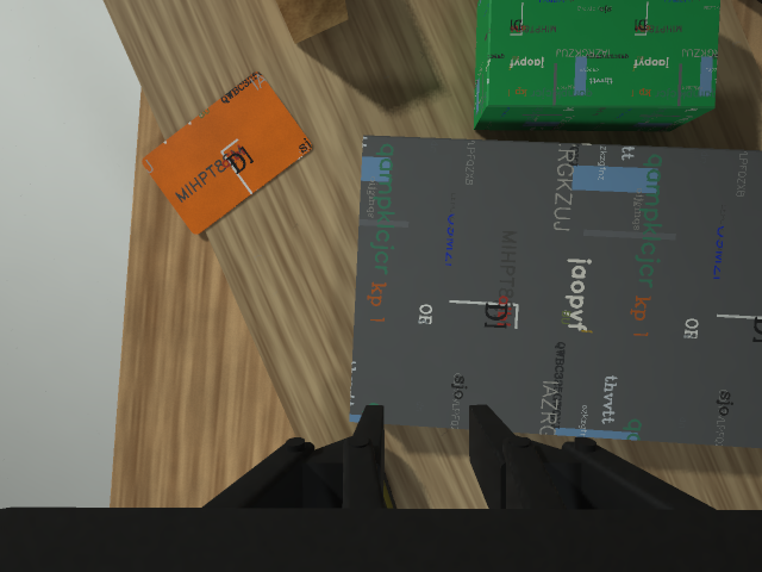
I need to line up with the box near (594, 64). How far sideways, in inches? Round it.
right by 3 in
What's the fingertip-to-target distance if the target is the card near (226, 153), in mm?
about 187 mm
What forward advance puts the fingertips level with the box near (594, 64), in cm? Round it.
about 7 cm
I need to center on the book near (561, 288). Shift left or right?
right
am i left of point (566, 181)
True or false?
true
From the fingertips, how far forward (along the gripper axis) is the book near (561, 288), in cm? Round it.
about 8 cm
